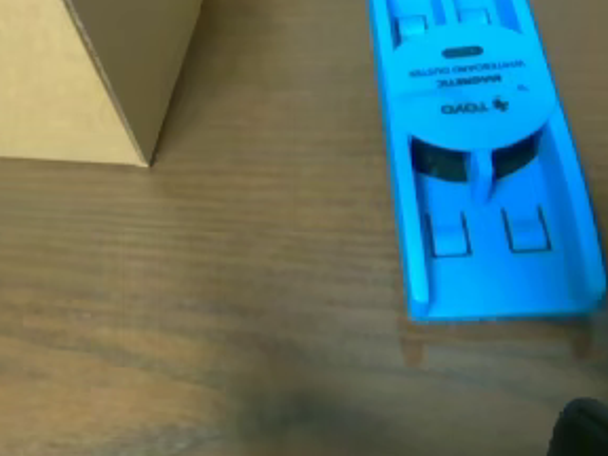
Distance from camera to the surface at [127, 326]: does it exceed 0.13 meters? Yep
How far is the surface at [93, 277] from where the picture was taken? Approximately 0.231 meters
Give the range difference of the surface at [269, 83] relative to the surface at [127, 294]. Approximately 0.044 meters
